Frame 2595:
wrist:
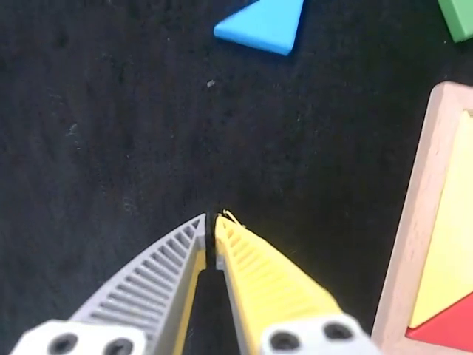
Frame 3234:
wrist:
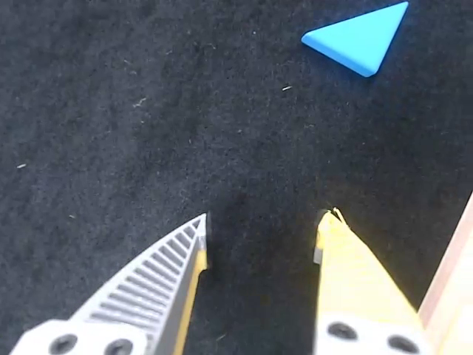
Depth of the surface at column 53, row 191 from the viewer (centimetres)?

The depth is 13.2 centimetres.

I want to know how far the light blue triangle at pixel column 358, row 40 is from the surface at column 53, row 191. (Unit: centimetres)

Looks like 13.6 centimetres.

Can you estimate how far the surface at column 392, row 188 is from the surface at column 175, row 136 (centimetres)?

Around 9.5 centimetres.

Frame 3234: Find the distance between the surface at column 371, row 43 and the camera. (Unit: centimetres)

I'd say 13.8 centimetres.

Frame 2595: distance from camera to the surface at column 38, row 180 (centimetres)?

14.0 centimetres, roughly.

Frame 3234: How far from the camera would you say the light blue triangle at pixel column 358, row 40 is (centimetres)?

About 13.8 centimetres from the camera.

